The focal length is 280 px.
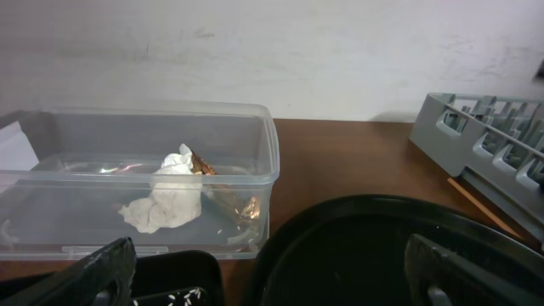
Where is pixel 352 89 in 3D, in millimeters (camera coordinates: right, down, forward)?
(180, -145, 624)

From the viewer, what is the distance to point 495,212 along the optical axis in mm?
401

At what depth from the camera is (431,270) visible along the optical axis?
3.15 inches

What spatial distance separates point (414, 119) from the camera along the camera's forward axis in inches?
27.02

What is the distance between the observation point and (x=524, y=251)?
1.059 feet

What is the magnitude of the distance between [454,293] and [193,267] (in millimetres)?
226

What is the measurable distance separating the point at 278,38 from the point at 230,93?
0.148 meters

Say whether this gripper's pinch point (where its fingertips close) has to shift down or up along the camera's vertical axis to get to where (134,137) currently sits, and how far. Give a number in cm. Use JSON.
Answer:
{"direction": "up", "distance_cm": 5.8}

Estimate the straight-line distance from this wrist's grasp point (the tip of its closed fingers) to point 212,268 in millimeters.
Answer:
178

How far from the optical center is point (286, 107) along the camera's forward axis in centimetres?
62.5

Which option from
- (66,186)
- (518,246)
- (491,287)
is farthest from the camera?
(518,246)

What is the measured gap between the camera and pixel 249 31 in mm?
536

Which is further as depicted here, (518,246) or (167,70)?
(167,70)

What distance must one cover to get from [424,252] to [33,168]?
1.437 ft

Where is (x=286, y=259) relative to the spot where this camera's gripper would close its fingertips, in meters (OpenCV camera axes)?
(0.016, 0.079, 0.198)

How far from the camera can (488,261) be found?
1.041 feet

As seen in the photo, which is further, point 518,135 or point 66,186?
point 518,135

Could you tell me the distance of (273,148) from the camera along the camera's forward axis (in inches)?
11.66

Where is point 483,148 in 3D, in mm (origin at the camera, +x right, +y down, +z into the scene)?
(333, -9, 433)

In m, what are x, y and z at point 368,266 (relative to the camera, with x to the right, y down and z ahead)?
(0.103, 0.121, 0.296)

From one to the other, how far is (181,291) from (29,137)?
0.922 ft

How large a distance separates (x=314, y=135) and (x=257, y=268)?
0.363 m

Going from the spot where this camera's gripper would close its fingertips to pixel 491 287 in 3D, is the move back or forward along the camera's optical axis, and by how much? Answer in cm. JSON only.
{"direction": "back", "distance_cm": 3.5}

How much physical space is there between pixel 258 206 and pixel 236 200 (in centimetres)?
2.2

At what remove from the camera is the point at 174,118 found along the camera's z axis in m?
0.397

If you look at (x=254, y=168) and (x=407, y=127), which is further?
(x=407, y=127)

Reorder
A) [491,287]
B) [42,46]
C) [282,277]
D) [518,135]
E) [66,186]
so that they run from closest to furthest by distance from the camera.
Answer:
[491,287] → [66,186] → [282,277] → [42,46] → [518,135]
